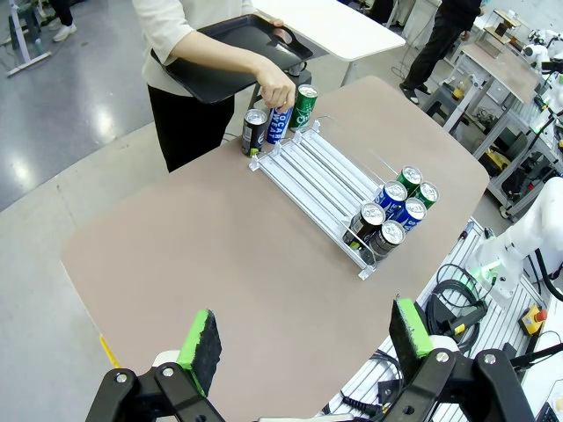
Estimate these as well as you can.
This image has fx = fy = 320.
From the lens, the spot at (74, 313) is about 125.5 cm away.
Relative to the camera, the spot at (286, 48) sits at a depth of 84.2 cm.
The camera is separated from the spot at (533, 297) by 90.8 cm.
Measured from the camera, the farther of the spot at (123, 66) and the spot at (175, 246) is the spot at (123, 66).
